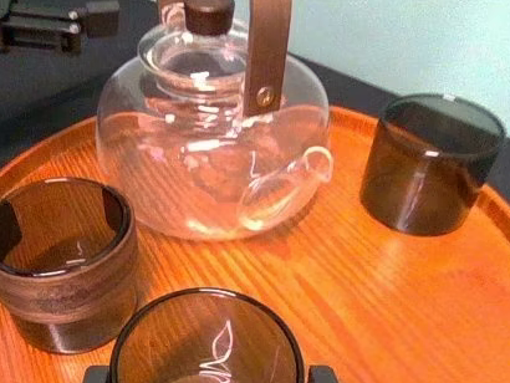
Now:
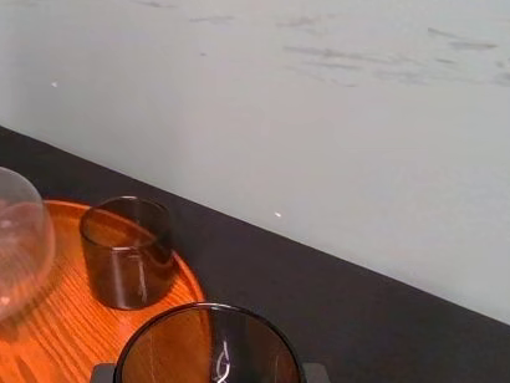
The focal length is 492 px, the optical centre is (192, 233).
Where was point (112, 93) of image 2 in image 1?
out of view
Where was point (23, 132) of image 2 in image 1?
hidden
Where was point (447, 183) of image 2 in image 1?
out of view
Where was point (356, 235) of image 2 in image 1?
out of view
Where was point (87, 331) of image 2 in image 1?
[373, 254]
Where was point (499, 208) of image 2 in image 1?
out of view
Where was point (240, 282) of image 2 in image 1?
out of view
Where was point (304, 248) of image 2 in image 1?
out of view
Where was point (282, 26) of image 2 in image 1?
out of view
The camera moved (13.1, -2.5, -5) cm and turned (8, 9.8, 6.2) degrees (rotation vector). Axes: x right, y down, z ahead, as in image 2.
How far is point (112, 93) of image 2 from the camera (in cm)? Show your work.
Match in image 1: out of view, so can't triangulate
Depth ≈ 50.5 cm
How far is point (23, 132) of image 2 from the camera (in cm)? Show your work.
Match in image 1: hidden, so can't triangulate
Depth ≈ 63.5 cm
